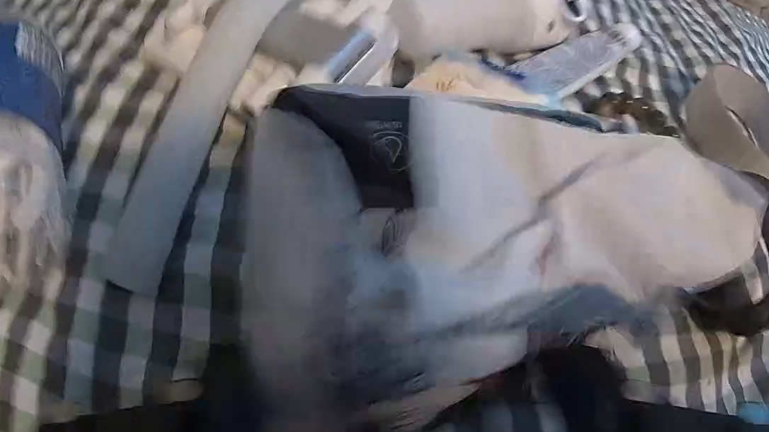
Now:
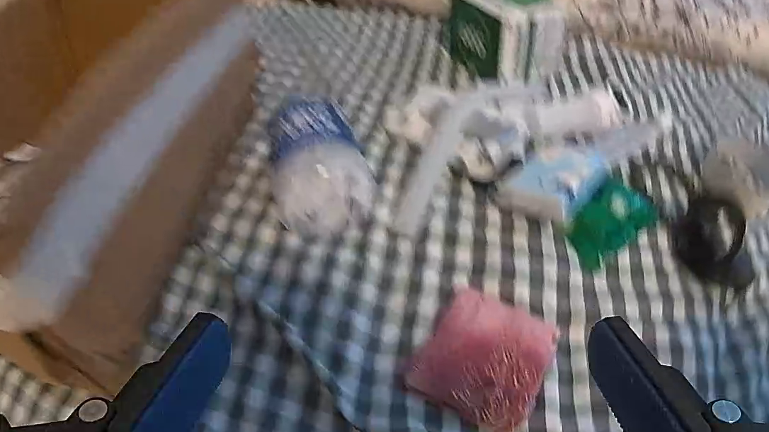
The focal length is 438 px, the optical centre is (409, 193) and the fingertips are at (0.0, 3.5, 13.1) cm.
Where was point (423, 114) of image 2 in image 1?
[197, 15]
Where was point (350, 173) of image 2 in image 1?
[14, 173]
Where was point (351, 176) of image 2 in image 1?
[15, 180]
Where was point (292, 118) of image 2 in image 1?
out of view
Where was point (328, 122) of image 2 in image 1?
out of view
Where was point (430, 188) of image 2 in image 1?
[181, 171]
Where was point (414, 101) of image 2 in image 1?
out of view
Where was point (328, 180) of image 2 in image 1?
out of view
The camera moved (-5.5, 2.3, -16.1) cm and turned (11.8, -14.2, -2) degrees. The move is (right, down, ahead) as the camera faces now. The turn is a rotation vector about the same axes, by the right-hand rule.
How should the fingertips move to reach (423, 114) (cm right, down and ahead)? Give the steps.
In image 1: (197, 15)
Lens distortion: too large to triangulate
Estimated depth: about 34.5 cm
Right of the camera = (x - centre x) * depth / focal length = (423 - 409) * 34.5 / 438 = 1.1 cm
Down from the camera = (y - centre y) * depth / focal length = (114 - 193) * 34.5 / 438 = -6.2 cm
From the fingertips = (right, down, depth) - fingertips = (1.1, -6.2, 34.5) - (0.0, 3.5, 13.1) = (1.1, -9.7, 21.4) cm
Would the fingertips close on that exact spot? no
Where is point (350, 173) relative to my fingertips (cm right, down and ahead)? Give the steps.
In image 1: (14, 173)
Lens distortion: too large to triangulate
Estimated depth: about 27.0 cm
Right of the camera = (x - centre x) * depth / focal length = (350 - 409) * 27.0 / 438 = -3.6 cm
Down from the camera = (y - centre y) * depth / focal length = (173 - 193) * 27.0 / 438 = -1.2 cm
From the fingertips = (right, down, depth) - fingertips = (-3.6, -1.2, 27.0) - (0.0, 3.5, 13.1) = (-3.6, -4.7, 13.9) cm
Would the fingertips close on that exact spot? no
